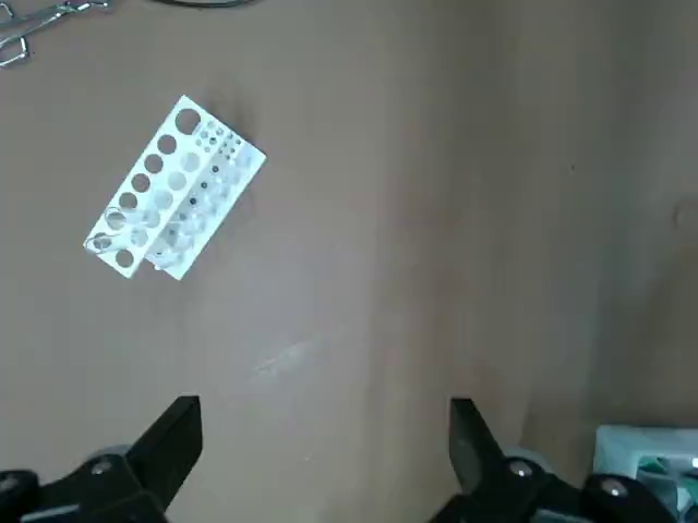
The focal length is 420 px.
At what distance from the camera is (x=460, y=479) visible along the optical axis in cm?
12.5

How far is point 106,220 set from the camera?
508 millimetres

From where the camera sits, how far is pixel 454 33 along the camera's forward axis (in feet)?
1.858

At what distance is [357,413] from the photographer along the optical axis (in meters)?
0.644

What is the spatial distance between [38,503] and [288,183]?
1.744 ft

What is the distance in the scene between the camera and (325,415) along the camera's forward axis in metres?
0.645

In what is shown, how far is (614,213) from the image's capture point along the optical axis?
1.962 feet

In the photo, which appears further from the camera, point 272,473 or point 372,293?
point 272,473

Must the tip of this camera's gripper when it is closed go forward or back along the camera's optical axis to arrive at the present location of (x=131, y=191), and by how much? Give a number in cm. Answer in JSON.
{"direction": "forward", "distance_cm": 34.5}

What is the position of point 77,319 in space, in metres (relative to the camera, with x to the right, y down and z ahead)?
(-0.408, 0.078, 0.627)

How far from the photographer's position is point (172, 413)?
124 millimetres

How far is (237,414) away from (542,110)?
62.6 cm

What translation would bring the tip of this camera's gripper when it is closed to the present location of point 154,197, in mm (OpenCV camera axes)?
(-228, -135, 351)

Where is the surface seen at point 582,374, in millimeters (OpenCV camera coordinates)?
(349, 161, 632)

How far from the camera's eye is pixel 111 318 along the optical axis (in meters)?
0.626

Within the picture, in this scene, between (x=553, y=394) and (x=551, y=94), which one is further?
(x=553, y=394)

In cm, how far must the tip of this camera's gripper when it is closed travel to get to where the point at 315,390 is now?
50.4

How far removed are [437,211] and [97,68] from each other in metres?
0.512

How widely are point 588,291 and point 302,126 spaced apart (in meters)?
0.474

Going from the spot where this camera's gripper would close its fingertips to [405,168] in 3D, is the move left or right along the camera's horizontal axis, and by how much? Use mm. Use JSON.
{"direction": "right", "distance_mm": 84}

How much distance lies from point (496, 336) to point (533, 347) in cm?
5.9

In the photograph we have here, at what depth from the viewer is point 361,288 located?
616mm

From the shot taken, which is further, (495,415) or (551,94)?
(495,415)

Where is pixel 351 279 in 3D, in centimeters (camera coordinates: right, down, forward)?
(0.1, 1.7, 61.5)

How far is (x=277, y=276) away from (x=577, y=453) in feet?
1.757
